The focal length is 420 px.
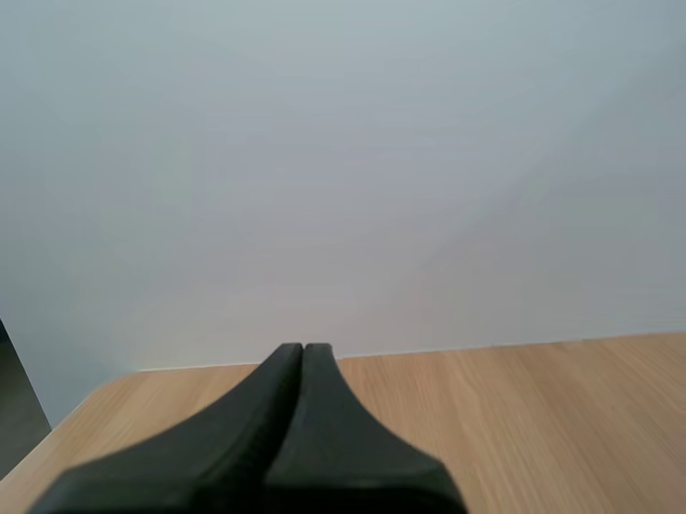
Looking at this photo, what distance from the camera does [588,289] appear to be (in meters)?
0.478

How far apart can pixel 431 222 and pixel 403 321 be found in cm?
12.5

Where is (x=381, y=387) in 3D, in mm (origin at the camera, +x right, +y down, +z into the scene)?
(32, 139, 441)

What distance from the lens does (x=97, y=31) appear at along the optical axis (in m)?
0.403

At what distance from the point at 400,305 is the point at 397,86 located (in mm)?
242

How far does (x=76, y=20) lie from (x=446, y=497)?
516 mm

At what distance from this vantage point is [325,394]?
0.089 meters

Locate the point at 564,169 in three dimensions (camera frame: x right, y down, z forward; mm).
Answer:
(224, -91, 435)

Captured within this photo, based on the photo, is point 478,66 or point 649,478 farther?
point 478,66

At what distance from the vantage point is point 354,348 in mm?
513

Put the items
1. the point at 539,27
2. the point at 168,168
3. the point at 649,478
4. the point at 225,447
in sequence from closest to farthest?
the point at 225,447, the point at 649,478, the point at 539,27, the point at 168,168

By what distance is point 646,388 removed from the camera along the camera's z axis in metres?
0.394

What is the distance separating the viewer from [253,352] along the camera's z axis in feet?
1.712

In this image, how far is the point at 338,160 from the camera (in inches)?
17.31

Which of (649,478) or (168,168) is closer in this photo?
(649,478)

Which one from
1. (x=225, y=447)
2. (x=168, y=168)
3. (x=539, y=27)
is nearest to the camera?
(x=225, y=447)

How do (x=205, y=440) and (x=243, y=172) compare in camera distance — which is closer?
(x=205, y=440)

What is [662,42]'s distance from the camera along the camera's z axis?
39.1cm

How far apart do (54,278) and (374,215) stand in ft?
1.285

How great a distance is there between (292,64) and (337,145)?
0.292 feet

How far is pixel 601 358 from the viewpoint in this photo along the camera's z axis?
0.447 meters

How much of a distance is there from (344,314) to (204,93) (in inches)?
11.22

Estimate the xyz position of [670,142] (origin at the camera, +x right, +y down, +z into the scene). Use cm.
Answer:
(32.6, -11.6, 42.1)
